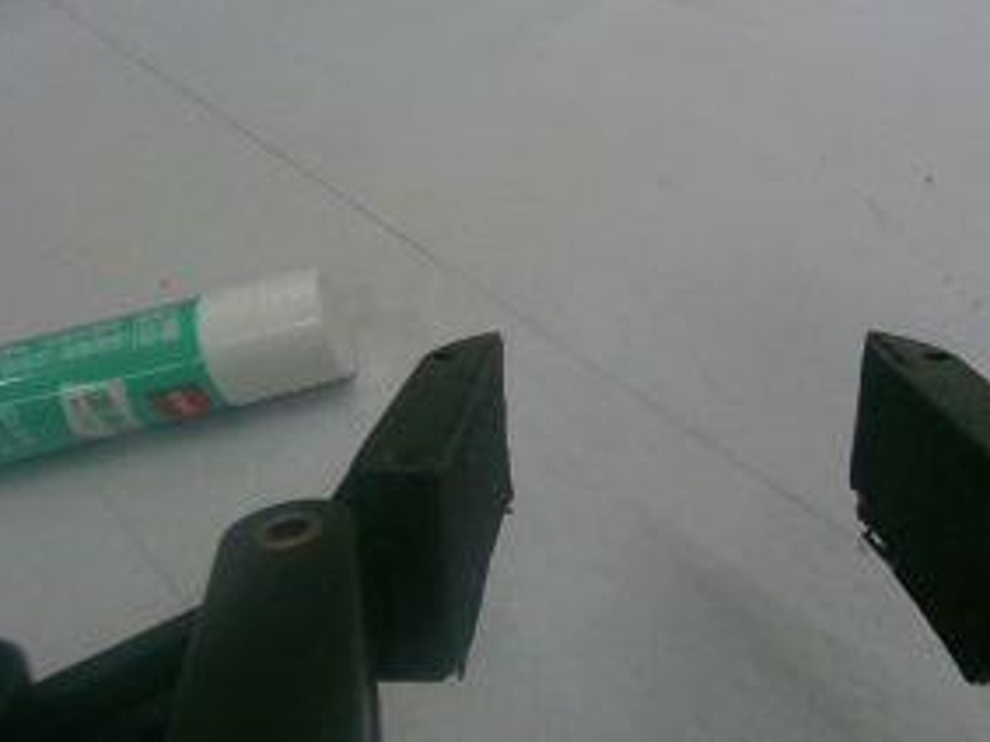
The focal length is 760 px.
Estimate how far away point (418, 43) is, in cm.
27.4
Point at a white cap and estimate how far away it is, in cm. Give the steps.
Pixel: (274, 323)
Edge pixels: (262, 283), (289, 391)
Size in the image = sqrt((289 - 262)^2 + (391 - 283)^2) = 111 px
Physical size: about 2.4 cm
Depth = focal length * physical size / size in the image = 760 * 2.4 / 111 = 16.4 cm
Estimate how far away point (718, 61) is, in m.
0.254
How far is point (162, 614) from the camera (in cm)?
14.8
